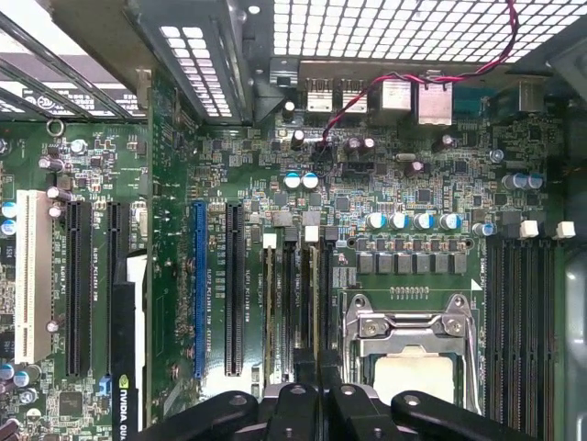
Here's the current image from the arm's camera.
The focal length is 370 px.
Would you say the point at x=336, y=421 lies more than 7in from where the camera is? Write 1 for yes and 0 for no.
0
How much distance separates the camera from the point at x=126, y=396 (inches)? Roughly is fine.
5in.
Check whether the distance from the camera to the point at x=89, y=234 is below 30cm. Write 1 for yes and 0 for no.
1
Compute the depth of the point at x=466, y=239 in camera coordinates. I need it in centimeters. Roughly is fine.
20cm.
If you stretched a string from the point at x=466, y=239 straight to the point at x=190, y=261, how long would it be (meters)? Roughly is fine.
0.15m.
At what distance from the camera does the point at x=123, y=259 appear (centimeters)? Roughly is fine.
14cm.
